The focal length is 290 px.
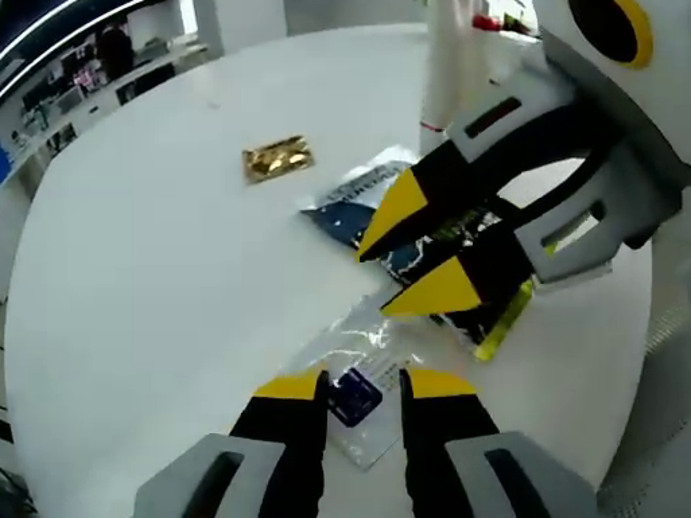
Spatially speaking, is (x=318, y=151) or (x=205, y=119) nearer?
(x=318, y=151)

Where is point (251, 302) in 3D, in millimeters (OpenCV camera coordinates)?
(-54, 25, 155)

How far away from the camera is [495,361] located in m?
0.123

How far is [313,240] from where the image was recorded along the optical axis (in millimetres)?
180

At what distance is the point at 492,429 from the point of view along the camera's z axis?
61 mm

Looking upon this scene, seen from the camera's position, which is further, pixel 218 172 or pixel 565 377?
pixel 218 172

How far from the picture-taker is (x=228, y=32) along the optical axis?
5.627 feet

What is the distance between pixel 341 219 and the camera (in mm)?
183

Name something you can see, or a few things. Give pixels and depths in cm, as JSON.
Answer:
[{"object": "gold foil sachet", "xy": [276, 160], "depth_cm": 24.1}, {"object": "tall white tube", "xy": [451, 39], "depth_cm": 14.2}, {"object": "blue-and-white sachet", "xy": [348, 197], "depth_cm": 19.8}, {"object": "round white table", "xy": [167, 280], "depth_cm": 16.8}, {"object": "dark blue label", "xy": [356, 393], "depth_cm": 12.0}]

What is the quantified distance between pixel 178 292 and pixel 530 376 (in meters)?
0.210

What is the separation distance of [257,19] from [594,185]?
2.887 meters

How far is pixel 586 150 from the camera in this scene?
72 mm

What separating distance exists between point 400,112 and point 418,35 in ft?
2.627

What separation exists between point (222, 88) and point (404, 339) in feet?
1.789

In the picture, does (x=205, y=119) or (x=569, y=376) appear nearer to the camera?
(x=569, y=376)

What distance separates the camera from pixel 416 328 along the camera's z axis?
0.453 feet

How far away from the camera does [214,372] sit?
0.424 ft

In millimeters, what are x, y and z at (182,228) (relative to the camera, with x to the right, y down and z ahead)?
(-129, -23, 199)
